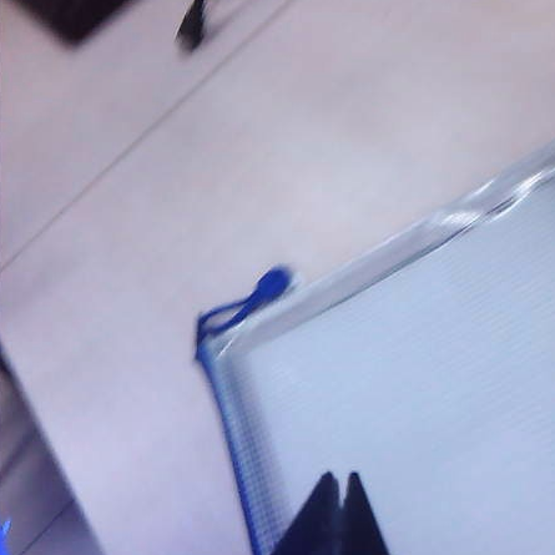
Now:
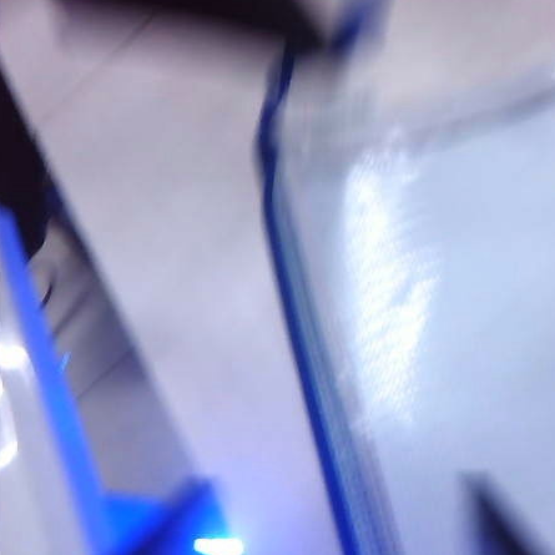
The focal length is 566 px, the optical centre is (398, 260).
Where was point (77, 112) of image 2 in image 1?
[14, 281]
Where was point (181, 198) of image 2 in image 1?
[116, 359]
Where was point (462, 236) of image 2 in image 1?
[378, 374]
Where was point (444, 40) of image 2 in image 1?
[351, 198]
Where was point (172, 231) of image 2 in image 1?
[108, 392]
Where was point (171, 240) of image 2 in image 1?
[107, 401]
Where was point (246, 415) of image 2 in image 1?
out of view
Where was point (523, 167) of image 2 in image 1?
[425, 307]
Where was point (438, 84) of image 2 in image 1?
[348, 237]
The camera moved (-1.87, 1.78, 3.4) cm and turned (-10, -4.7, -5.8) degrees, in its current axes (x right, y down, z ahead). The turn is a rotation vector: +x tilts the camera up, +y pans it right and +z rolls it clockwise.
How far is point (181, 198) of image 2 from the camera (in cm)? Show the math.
Match in image 1: (116, 359)
Lens distortion: small
With the camera's turn undone = (116, 359) rotated by (10, 4.7, 5.8) degrees = (171, 232)
Parallax in y = 232 - 198 = 34 px
Pixels from centre = 232 - 260 = -28 px
Depth = (focal length * move down - pixels from centre * move ahead) / parallax = (566 * 1.78 - (-28) * 3.4) / 34 = (1007.48 - (-95.2)) / 34 = 1102.68 / 34 = 32.4 cm
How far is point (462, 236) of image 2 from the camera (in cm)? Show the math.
Match in image 1: (378, 374)
Lens distortion: small
With the camera's turn undone = (378, 374) rotated by (10, 4.7, 5.8) degrees = (418, 274)
Parallax in x = 418 - 462 = -44 px
Pixels from centre = 418 - 398 = 20 px
Depth = (focal length * move right - pixels from centre * move ahead) / parallax = (566 * (-1.87) - 20 * 3.4) / (-44) = (-1058.42 - 68) / (-44) = -1126.42 / (-44) = 25.6 cm
